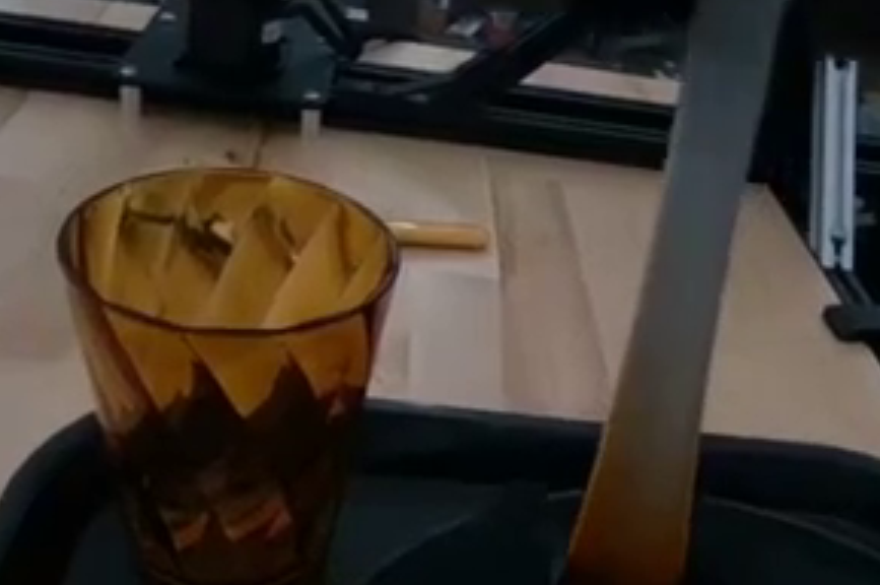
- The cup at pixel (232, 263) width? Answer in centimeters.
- roughly 7.8 cm
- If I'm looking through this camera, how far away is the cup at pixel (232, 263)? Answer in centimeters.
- roughly 29.1 cm
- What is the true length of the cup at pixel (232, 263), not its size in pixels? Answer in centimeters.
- roughly 12.8 cm
